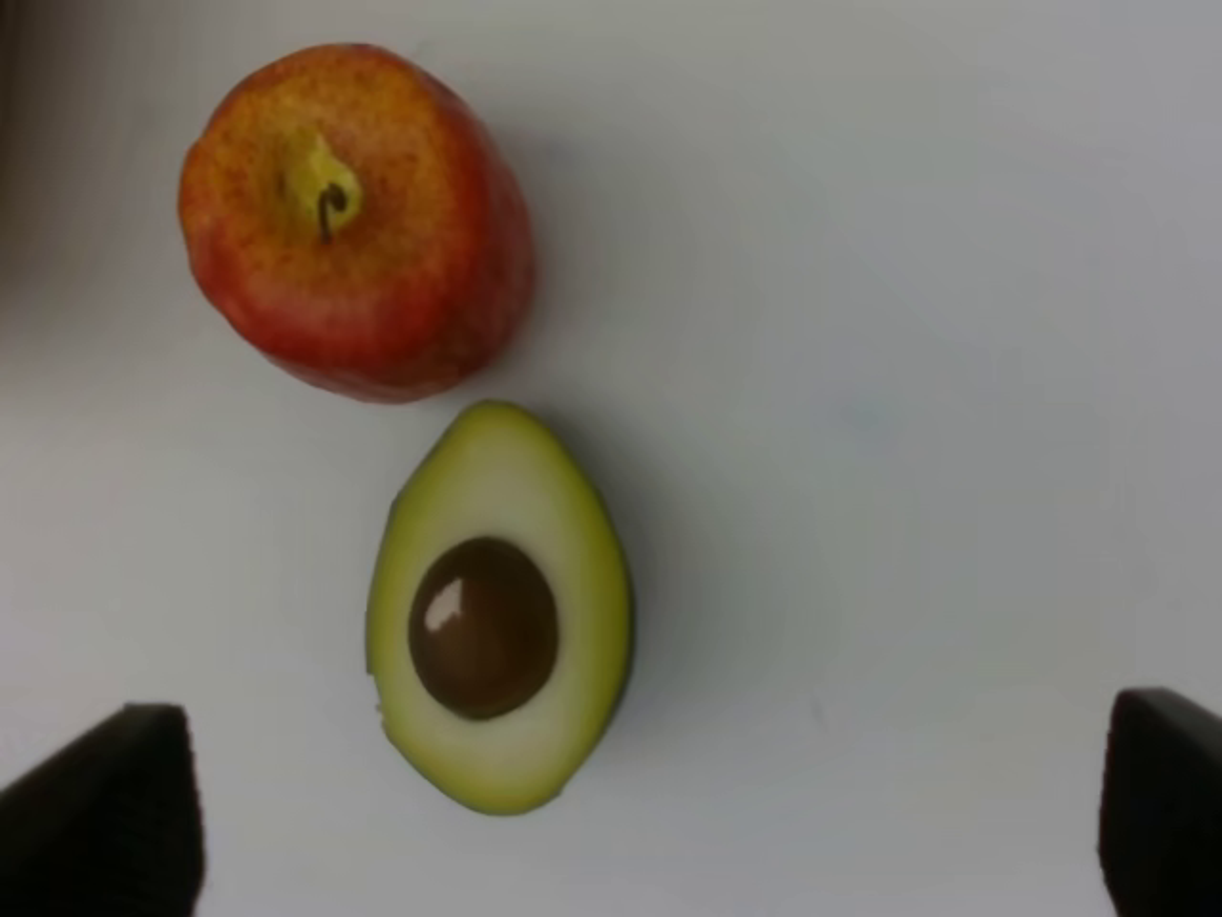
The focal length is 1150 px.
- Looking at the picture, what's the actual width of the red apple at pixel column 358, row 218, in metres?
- ~0.083 metres
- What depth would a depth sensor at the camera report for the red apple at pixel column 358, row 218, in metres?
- ~0.247 metres
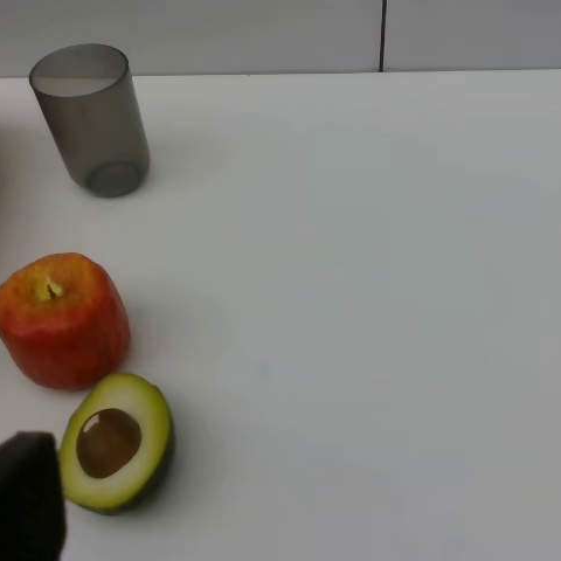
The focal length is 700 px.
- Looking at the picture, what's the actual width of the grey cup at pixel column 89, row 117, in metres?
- ~0.067 metres
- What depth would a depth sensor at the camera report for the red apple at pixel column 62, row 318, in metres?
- ~0.401 metres
